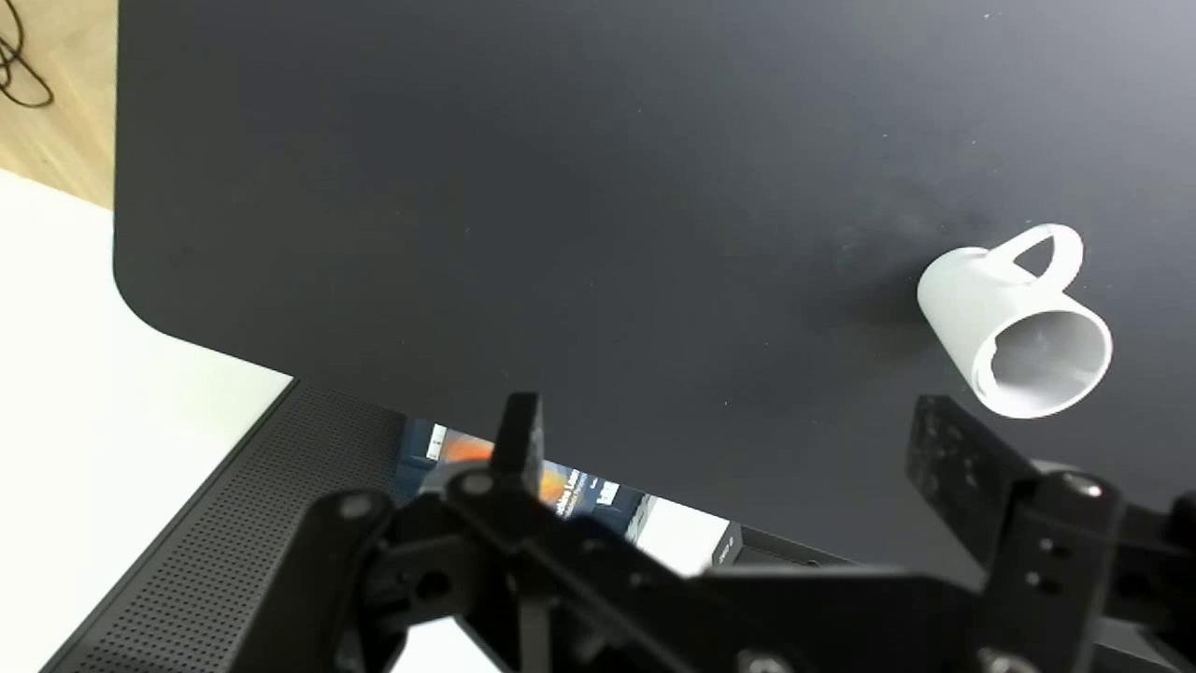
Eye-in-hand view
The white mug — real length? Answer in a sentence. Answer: From one end to the other, the white mug is roughly 0.126 m.
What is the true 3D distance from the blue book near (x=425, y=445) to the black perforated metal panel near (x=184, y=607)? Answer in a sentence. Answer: Taking depth into account, the blue book near (x=425, y=445) and the black perforated metal panel near (x=184, y=607) are 0.363 m apart.
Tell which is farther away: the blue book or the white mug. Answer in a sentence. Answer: Of the blue book and the white mug, the more remote from the camera is the blue book.
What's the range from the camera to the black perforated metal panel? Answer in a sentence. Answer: The black perforated metal panel has a depth from the camera of 0.896 m.
